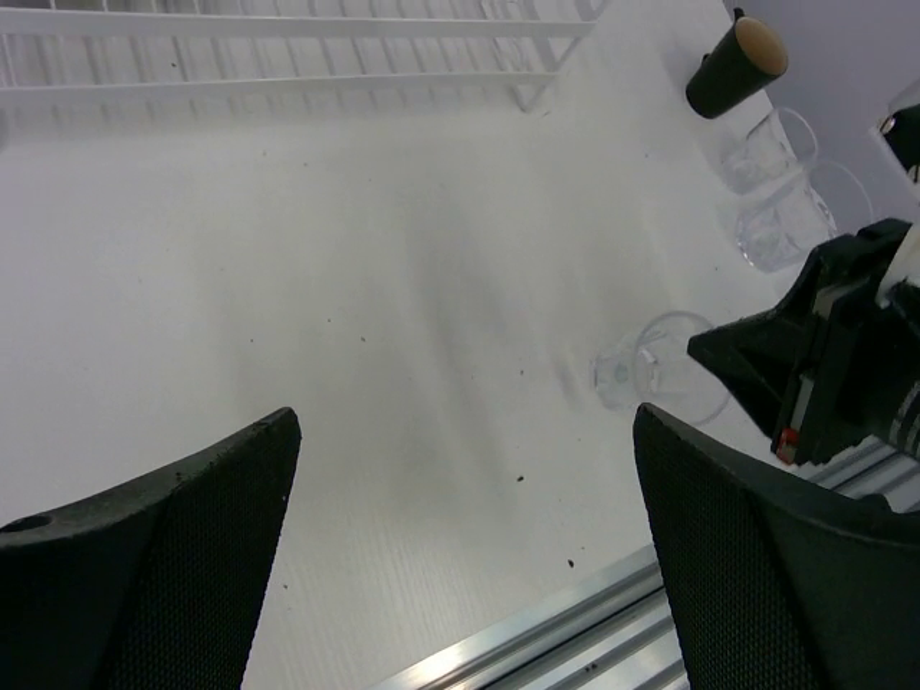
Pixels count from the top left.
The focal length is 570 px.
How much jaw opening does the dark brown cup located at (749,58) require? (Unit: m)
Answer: 0.057 m
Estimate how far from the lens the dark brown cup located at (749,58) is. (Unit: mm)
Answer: 531 mm
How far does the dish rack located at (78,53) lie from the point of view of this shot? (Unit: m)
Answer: 0.372 m
